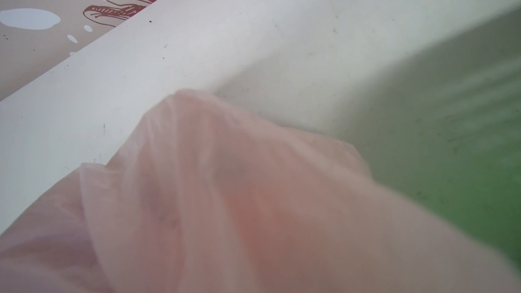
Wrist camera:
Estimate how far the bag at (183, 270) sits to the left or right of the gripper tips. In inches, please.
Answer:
Looks like 1.6in to the left.
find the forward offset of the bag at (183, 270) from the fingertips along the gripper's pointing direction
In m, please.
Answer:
Roughly 0.013m ahead of the tips.
